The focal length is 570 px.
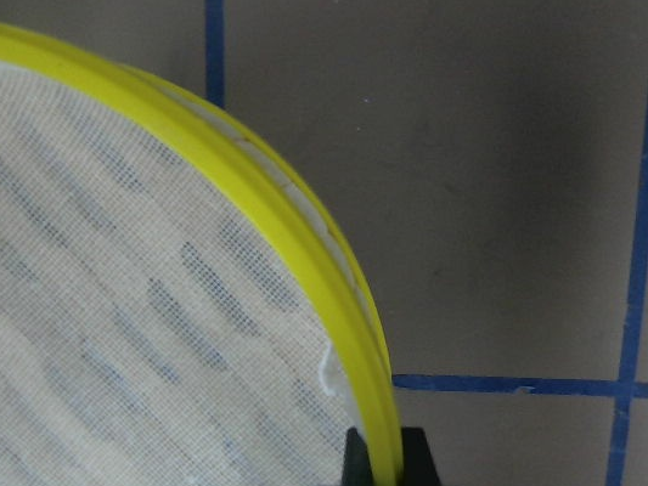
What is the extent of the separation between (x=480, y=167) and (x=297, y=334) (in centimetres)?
18.9

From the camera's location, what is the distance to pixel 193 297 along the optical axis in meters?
0.163

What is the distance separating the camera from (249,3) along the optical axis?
0.302m

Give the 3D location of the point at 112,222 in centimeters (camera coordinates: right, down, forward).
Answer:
(-5.9, -0.6, 16.0)

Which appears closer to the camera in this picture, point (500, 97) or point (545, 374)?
point (500, 97)

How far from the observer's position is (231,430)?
0.556ft

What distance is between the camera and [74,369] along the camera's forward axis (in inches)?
6.79

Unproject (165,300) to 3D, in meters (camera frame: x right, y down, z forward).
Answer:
(-0.046, 0.017, 0.164)

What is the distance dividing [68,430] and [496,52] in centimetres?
26.3

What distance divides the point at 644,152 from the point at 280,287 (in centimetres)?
24.5

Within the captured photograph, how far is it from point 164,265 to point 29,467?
8.2cm

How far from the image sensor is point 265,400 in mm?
165

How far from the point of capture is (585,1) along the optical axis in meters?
0.293

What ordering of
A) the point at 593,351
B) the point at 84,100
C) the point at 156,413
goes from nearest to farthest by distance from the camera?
the point at 84,100 → the point at 156,413 → the point at 593,351

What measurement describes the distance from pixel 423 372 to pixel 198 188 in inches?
8.59

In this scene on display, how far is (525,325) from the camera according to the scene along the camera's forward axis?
0.321 metres

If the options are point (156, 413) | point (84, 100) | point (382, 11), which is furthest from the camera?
point (382, 11)

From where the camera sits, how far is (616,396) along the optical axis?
324 mm

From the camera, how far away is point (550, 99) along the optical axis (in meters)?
0.301

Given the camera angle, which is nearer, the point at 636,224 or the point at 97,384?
the point at 97,384

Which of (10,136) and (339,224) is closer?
(10,136)

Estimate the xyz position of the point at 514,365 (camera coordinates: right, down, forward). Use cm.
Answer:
(11.1, 7.1, 32.4)
